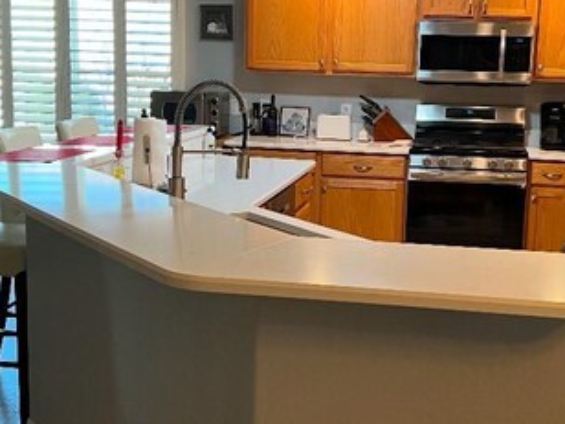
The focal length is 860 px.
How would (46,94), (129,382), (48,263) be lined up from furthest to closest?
1. (46,94)
2. (48,263)
3. (129,382)

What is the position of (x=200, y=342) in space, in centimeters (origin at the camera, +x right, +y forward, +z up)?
(-19, 202, -30)

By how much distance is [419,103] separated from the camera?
20.0 feet

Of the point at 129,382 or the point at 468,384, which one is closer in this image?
the point at 468,384

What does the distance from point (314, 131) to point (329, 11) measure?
899 millimetres

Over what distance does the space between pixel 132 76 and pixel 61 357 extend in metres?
4.05

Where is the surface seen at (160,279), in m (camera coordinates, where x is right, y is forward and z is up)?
(-0.25, 1.78, -0.14)

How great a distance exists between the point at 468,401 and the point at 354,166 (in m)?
3.94

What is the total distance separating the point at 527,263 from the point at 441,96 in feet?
14.4

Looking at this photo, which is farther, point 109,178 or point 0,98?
point 0,98

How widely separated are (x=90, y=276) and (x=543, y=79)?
3990 mm

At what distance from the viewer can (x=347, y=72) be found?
591 centimetres

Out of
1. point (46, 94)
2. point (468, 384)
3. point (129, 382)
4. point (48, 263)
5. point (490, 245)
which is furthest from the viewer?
point (46, 94)

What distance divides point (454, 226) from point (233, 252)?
3.81 metres

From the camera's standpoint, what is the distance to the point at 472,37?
5576mm

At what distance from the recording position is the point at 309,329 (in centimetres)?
179

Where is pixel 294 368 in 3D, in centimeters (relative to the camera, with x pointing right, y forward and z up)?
(3, 181, -33)

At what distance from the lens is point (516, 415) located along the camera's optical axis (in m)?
1.72

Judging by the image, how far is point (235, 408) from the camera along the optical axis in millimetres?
1906

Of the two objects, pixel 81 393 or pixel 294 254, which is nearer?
pixel 294 254

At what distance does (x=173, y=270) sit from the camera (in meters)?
1.75

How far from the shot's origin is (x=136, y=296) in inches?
91.6

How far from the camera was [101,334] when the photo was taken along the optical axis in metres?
2.56
